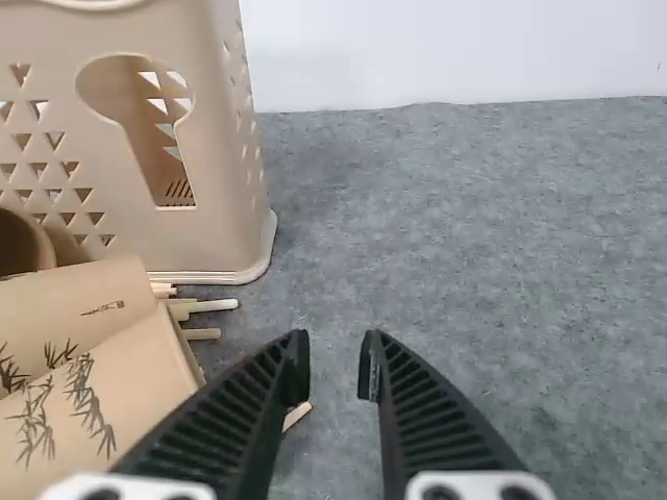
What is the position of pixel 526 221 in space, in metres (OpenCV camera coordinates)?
(0.121, -0.020, 0.315)

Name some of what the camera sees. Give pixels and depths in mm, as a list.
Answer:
- cup (15, 246): 249 mm

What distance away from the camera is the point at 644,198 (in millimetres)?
329

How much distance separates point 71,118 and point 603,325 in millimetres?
280

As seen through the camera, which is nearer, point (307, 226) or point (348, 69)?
point (307, 226)

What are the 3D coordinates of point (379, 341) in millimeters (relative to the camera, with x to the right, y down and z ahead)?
(9, 24, 123)

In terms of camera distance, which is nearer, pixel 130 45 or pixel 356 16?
pixel 130 45

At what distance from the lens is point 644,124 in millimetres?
402

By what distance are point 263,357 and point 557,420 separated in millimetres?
161

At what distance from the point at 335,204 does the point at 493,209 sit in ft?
0.362

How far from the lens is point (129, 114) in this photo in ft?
0.871

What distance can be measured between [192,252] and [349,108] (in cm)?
25.4

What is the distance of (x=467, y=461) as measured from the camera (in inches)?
3.16

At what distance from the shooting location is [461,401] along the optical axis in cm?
9.6

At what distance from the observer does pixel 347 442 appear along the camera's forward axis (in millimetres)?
210

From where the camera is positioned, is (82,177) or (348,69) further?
(348,69)

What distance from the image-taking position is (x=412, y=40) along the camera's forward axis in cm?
41.4

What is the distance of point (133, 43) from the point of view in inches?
7.25
